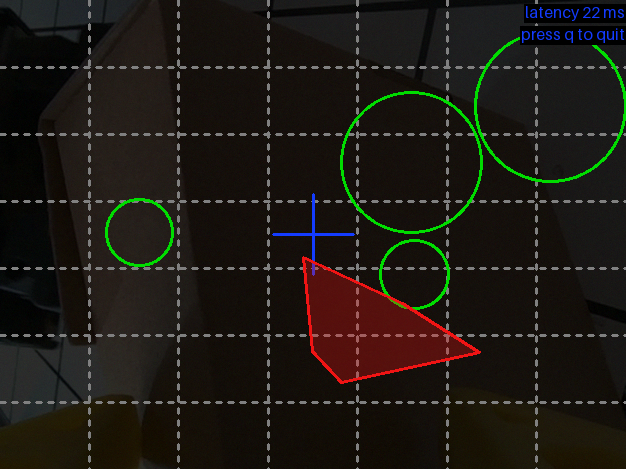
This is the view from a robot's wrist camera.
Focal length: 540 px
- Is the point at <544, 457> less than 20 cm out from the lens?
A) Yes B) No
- A
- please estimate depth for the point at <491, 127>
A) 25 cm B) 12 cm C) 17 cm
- C
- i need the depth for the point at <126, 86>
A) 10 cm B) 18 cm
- A
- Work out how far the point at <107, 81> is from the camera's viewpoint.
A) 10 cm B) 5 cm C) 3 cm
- A
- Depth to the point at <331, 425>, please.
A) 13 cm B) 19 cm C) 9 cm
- C
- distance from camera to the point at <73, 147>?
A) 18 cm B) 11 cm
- B
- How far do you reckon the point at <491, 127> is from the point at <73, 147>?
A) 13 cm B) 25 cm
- A
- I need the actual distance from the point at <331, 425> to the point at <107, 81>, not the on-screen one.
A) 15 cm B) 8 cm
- B
